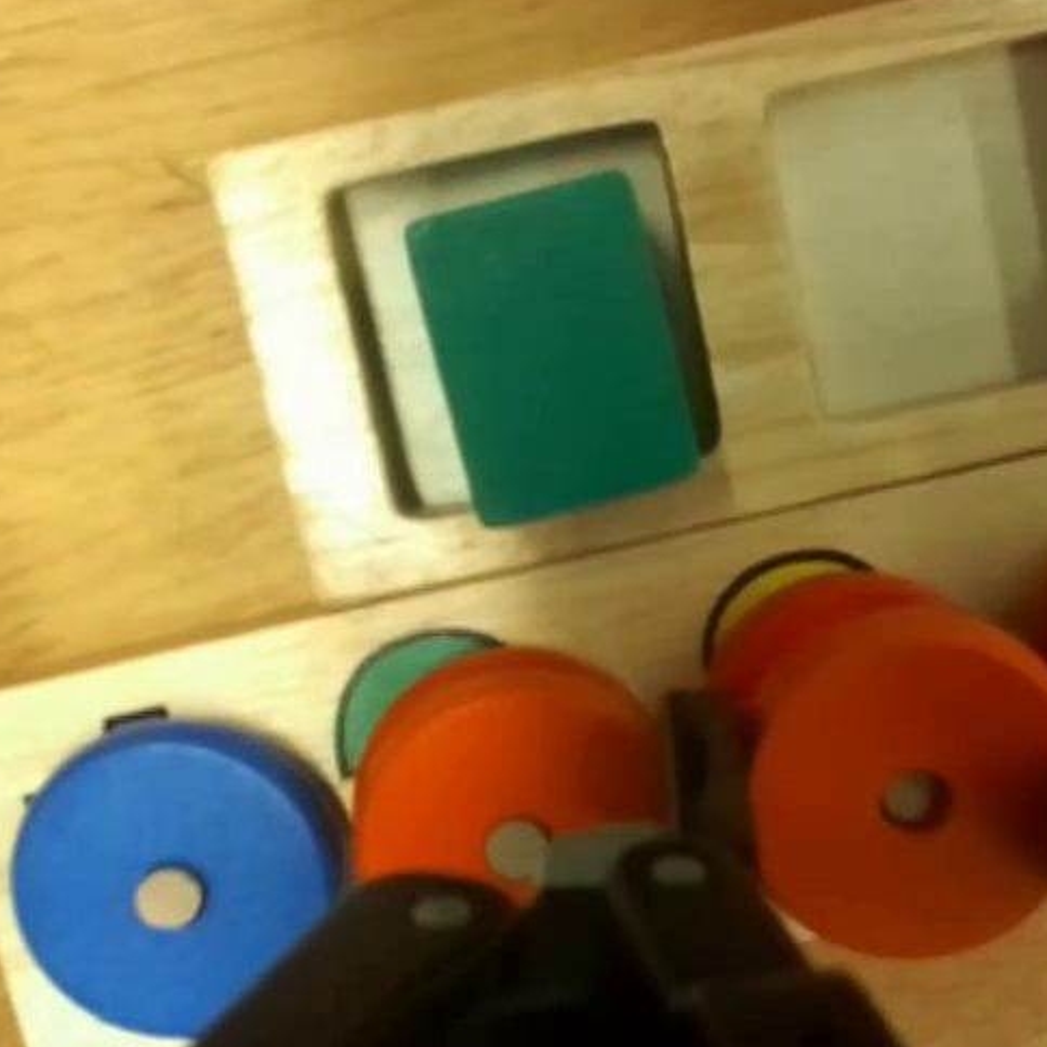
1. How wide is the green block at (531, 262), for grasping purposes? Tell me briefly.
The true width of the green block at (531, 262) is 0.024 meters.
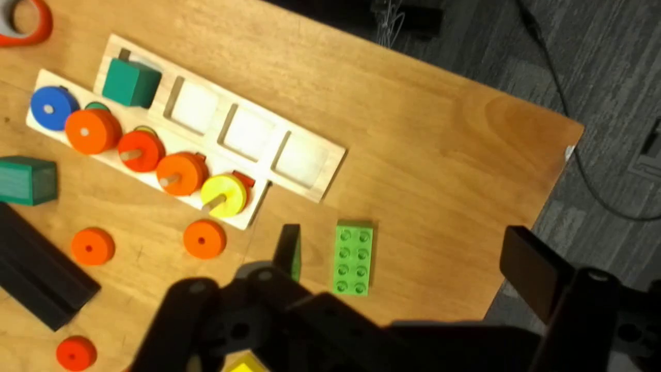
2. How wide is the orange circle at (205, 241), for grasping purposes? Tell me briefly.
The true width of the orange circle at (205, 241) is 0.039 meters.
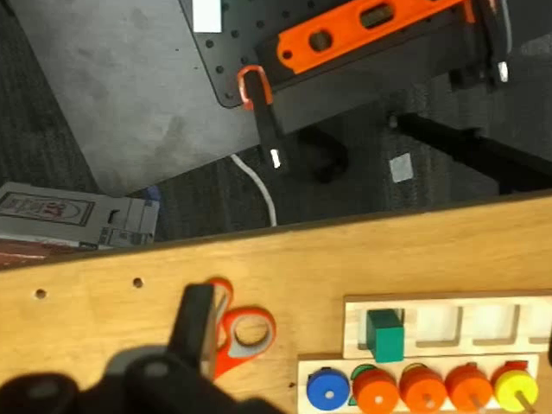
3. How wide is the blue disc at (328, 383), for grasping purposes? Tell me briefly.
The true width of the blue disc at (328, 383) is 0.037 meters.
